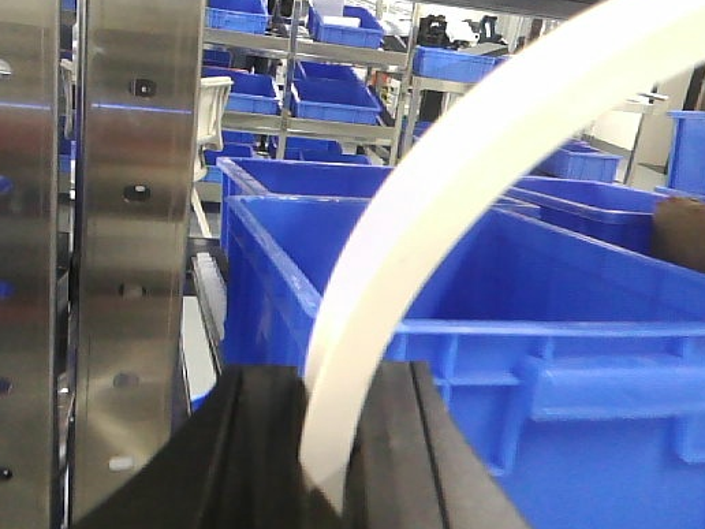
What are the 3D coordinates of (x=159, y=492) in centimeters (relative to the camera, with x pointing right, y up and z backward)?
(-2.3, -2.7, -8.2)

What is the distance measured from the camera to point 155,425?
0.349 m

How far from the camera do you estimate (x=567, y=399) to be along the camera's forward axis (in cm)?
35.1

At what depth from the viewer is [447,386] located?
1.114ft

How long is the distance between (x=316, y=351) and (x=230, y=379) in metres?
0.018

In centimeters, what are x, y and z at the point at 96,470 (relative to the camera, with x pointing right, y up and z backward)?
(-13.2, -10.6, -35.3)

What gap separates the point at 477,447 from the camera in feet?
1.194

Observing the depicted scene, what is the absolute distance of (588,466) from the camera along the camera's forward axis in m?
0.388

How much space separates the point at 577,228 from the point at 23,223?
0.694m

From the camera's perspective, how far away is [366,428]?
0.096m

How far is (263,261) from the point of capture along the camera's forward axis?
1.484ft

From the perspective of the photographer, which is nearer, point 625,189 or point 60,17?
point 60,17

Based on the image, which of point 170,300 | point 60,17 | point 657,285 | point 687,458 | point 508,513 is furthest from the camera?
point 657,285

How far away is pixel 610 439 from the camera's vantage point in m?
0.386

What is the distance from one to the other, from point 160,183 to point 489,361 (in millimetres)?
182

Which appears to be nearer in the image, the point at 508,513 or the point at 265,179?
the point at 508,513

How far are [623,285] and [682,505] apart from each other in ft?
0.638
